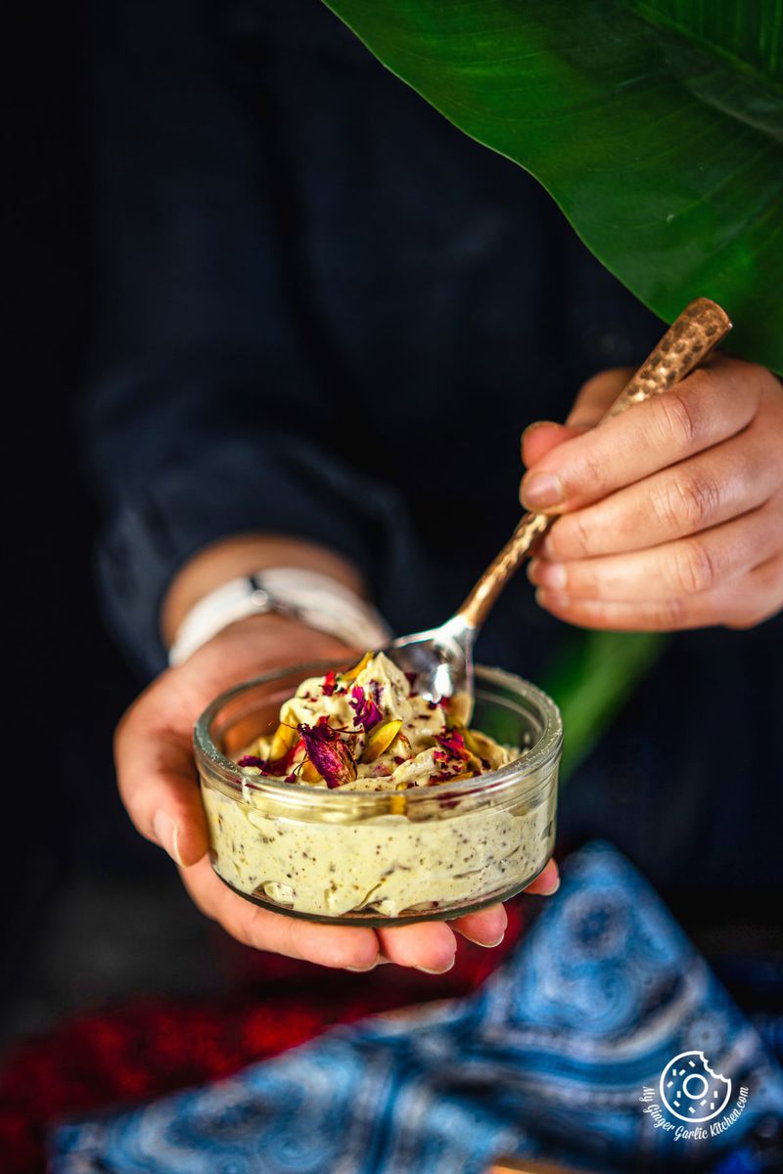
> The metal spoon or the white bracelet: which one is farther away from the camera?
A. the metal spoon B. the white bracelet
B.
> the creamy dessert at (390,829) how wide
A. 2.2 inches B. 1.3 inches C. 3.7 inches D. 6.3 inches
C.
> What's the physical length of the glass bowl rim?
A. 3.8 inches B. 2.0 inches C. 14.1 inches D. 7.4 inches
A.
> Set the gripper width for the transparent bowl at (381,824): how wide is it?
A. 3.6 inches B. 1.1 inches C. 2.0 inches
A.
